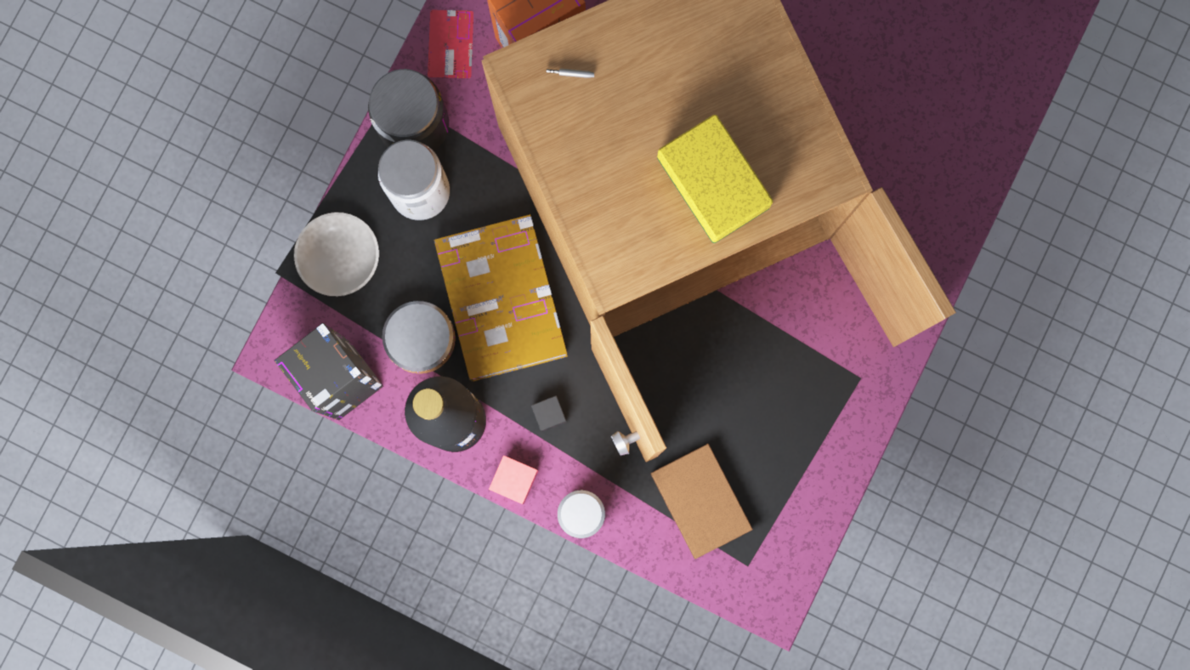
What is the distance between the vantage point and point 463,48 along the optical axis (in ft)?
6.288

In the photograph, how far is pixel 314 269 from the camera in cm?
187.9

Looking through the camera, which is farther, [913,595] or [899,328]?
[913,595]

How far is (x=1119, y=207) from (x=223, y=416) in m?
1.504

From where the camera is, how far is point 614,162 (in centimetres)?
161.3

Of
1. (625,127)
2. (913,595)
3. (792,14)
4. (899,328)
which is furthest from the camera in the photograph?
(913,595)

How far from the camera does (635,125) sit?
5.307ft

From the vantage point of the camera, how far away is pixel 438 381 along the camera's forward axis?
5.472 ft

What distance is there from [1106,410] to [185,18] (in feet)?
5.399

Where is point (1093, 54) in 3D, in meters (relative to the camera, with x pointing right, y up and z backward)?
(0.828, 0.465, -2.561)

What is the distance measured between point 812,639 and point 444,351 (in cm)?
93.3

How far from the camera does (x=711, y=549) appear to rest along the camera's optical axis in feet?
5.971

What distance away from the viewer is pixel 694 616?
2458 mm

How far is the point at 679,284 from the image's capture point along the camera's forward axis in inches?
73.89

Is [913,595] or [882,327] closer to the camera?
[882,327]

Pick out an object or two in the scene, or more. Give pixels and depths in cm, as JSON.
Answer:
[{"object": "bottle", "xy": [444, 414], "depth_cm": 161.1}, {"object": "jar", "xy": [408, 109], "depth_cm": 180.3}]

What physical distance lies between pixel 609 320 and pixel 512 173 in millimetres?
218

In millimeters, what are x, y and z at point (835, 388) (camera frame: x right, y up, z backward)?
(292, -65, -1868)
